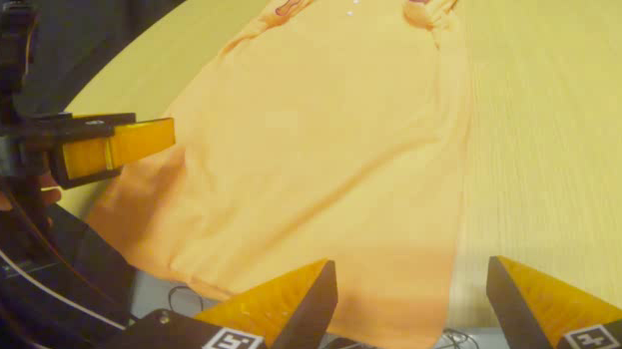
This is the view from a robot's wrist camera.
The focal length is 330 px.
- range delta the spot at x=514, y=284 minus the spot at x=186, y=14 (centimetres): -49.9
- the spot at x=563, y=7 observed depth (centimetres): 29.0
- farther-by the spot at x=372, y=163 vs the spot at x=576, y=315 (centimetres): 15.4
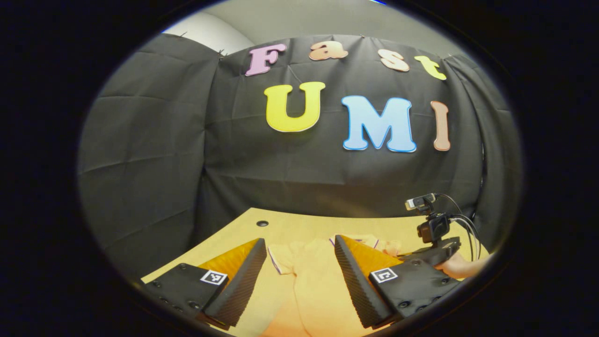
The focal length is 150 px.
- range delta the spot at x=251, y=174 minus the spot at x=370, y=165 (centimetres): 17.0
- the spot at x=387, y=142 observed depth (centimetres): 64.9
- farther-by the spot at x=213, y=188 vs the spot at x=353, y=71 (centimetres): 28.4
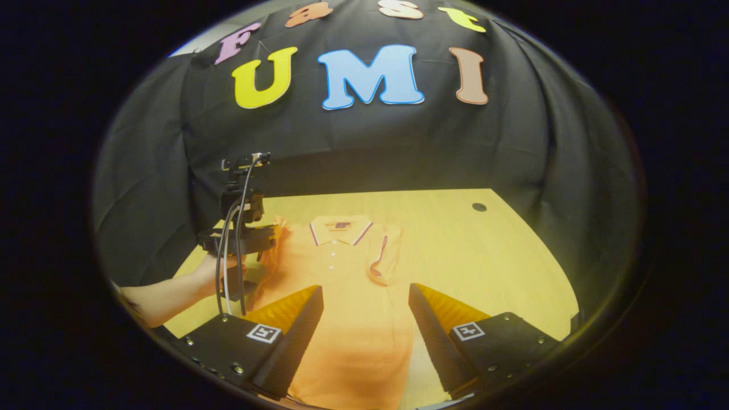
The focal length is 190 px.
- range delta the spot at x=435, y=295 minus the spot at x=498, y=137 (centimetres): -40.5
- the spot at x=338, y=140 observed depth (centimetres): 58.9
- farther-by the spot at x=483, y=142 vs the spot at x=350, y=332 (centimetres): 30.7
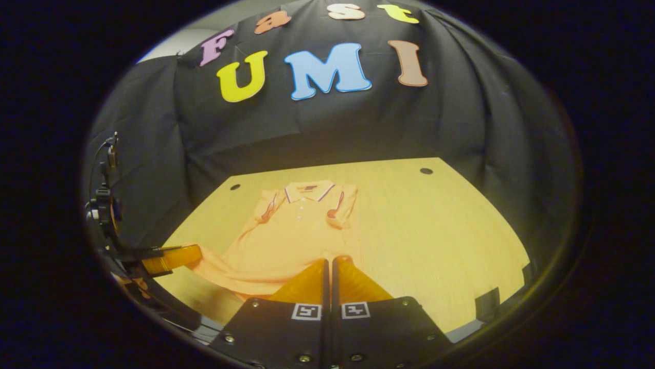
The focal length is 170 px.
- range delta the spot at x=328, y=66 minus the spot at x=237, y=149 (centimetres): -23.7
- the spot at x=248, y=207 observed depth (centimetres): 50.9
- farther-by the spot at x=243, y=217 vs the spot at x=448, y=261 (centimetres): 23.2
